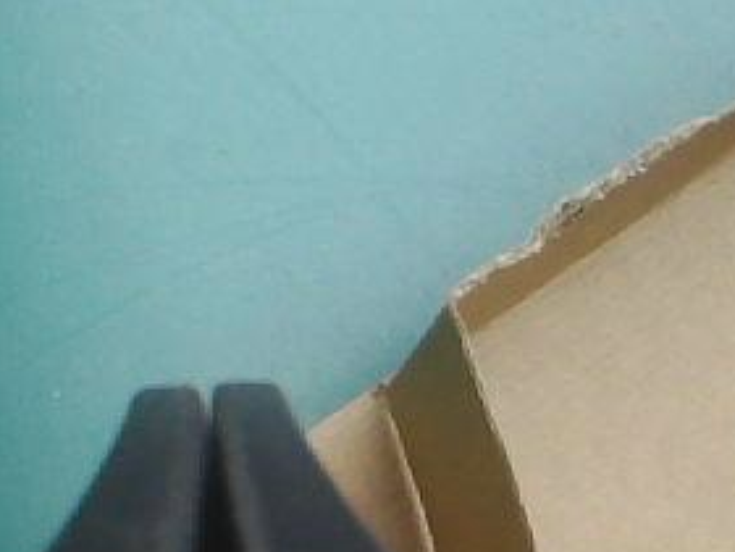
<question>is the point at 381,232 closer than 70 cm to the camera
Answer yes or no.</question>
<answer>Yes.</answer>
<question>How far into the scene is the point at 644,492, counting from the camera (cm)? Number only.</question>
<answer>40</answer>
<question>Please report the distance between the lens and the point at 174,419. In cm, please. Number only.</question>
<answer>11</answer>
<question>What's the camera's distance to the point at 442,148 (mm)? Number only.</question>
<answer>421</answer>
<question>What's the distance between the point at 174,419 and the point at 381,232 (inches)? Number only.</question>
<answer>12</answer>
